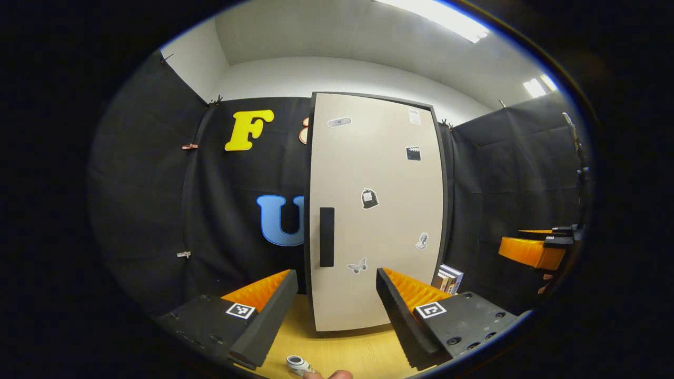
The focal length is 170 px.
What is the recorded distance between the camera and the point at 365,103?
0.38 metres

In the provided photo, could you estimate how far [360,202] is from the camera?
13.97 inches

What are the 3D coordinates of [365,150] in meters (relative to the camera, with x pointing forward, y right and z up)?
(0.367, 0.069, 0.106)

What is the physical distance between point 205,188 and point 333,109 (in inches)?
34.89

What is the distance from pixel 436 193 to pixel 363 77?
1.26 metres

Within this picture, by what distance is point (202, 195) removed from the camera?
0.78 m

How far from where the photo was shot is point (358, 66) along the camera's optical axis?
1.07 metres

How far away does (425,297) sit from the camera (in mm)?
80

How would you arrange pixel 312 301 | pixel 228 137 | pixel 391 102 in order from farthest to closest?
1. pixel 228 137
2. pixel 391 102
3. pixel 312 301

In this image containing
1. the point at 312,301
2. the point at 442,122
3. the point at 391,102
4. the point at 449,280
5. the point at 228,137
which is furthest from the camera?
the point at 442,122

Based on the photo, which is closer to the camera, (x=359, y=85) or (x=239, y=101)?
(x=239, y=101)

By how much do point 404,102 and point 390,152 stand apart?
7.96 inches

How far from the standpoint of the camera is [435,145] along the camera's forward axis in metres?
0.38

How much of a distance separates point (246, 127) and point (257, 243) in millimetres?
784

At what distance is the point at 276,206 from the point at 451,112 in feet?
5.19

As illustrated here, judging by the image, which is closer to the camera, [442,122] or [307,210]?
[307,210]

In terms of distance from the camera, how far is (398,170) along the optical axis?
365 mm

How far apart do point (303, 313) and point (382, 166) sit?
800 mm

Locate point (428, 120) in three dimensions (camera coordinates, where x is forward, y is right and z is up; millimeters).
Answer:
(389, 268, 232)

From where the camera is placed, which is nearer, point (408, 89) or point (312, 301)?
point (312, 301)

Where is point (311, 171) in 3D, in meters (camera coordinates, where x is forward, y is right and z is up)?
(0.365, -0.052, 0.049)

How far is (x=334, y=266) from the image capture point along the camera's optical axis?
13.42 inches

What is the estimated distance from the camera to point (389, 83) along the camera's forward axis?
1070mm
